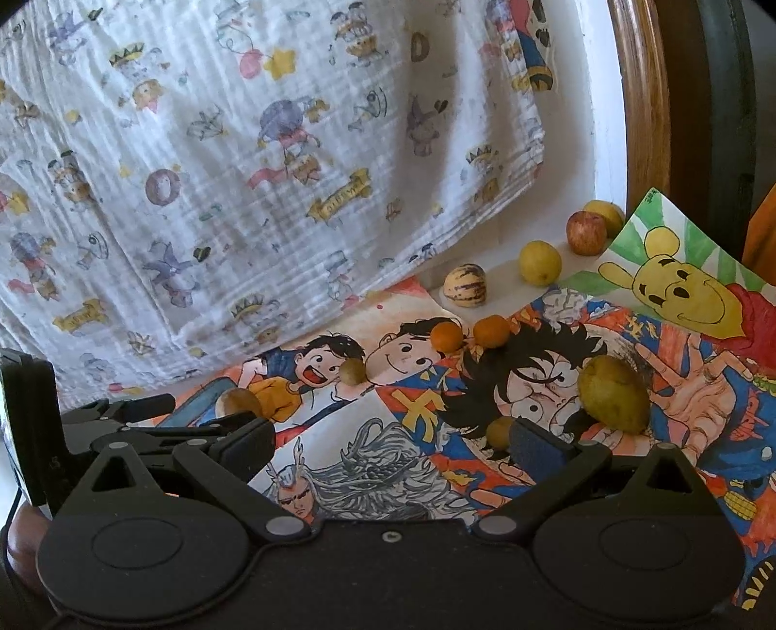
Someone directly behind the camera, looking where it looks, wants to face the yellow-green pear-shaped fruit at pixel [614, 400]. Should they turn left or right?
Right.
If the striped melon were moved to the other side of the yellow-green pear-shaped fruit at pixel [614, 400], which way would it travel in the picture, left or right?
Right.
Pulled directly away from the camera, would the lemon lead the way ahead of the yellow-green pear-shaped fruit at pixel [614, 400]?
Yes.
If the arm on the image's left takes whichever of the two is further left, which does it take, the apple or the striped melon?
The striped melon.
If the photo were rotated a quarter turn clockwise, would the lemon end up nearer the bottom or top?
Bottom.
